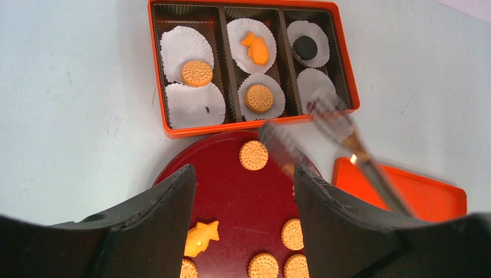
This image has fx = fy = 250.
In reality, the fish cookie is 35 mm wide.
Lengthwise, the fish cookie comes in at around 63 mm.
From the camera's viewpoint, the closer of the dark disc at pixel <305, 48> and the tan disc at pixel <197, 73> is the tan disc.
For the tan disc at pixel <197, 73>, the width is 48 mm.
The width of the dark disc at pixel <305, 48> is 45 mm.
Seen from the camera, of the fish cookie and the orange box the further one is the fish cookie.
